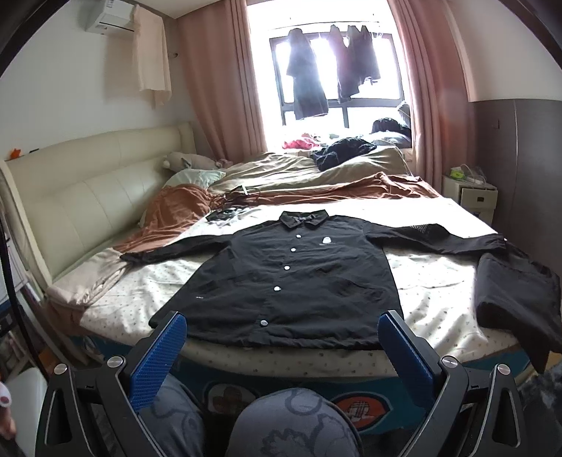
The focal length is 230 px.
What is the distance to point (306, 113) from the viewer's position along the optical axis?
200.5cm

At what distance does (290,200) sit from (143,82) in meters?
1.334

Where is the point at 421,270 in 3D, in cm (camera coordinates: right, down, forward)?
(33.4, 9.4, 46.4)

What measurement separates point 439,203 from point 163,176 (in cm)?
169.7

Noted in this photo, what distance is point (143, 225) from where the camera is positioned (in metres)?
1.160

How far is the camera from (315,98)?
1951 millimetres

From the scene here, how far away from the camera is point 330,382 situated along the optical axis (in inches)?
13.38

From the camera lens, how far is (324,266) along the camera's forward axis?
20.62 inches

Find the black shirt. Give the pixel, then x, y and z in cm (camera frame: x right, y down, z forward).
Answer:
(293, 285), at (2.5, 12.0, 47.1)

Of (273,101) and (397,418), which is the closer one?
(397,418)

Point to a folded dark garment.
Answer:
(519, 304)

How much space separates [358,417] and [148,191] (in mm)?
1564

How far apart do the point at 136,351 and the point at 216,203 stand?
122.4 centimetres

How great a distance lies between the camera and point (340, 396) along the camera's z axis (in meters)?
0.356

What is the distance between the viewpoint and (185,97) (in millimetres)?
1758

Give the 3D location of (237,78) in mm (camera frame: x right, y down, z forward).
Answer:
(-360, -1259, 1586)

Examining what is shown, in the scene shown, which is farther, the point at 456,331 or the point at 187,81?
the point at 187,81

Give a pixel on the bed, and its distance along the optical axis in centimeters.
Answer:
(426,314), 34.3 centimeters

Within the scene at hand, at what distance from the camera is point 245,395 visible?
0.410 metres

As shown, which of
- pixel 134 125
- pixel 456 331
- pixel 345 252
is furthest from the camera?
pixel 134 125
